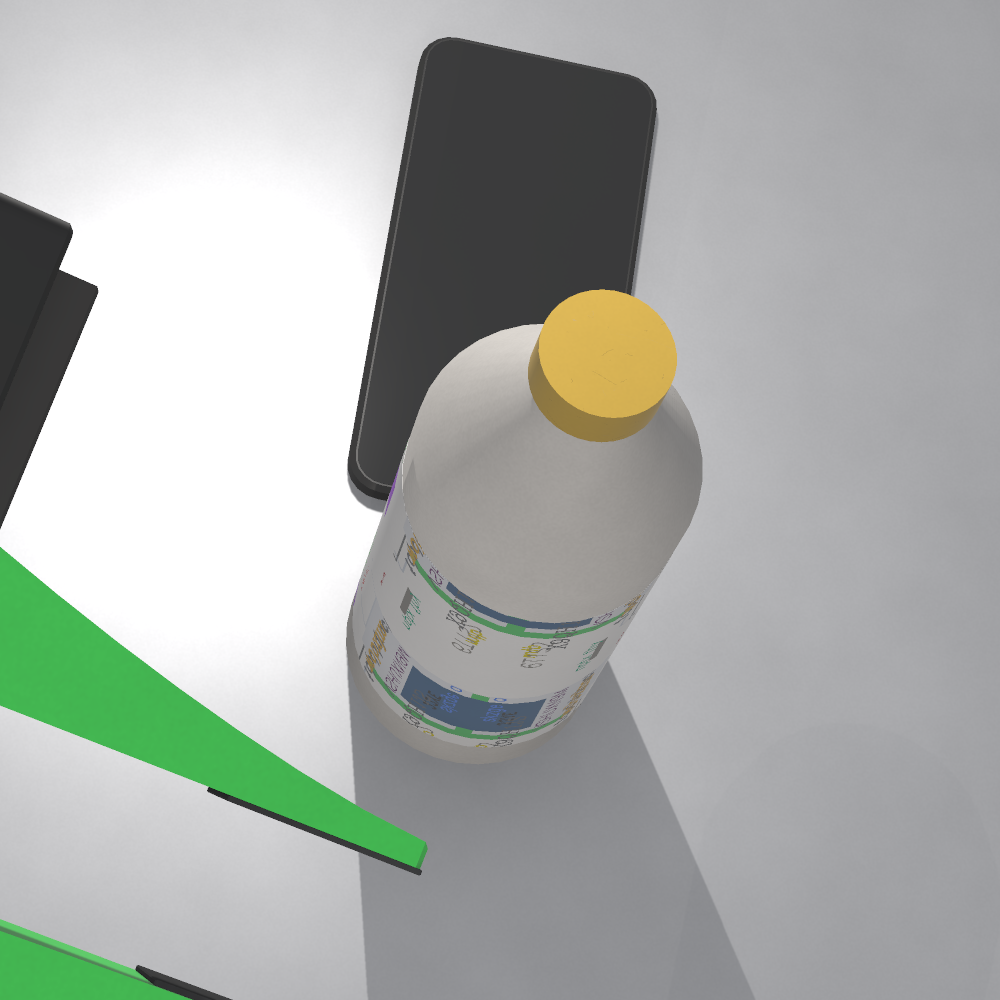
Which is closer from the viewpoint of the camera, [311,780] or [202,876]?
[311,780]

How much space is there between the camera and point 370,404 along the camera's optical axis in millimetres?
811

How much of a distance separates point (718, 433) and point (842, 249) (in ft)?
0.238

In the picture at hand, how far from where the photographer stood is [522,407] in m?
0.646

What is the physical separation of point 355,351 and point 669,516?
0.592 ft

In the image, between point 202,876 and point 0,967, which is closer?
point 0,967

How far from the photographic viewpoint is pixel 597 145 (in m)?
0.854

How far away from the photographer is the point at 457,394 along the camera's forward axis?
2.194 feet

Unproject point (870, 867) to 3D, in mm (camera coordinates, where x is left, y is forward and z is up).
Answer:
(-99, 794, -98)

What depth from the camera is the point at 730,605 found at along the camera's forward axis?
816mm

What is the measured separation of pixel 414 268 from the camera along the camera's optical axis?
32.66 inches

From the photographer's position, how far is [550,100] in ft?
2.813

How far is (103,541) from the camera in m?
0.792

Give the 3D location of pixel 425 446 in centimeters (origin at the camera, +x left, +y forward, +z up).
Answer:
(1.7, 67.2, 1.2)

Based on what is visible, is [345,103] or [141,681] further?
[345,103]

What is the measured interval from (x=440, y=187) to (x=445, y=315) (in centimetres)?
4.0

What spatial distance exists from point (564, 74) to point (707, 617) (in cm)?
16.8
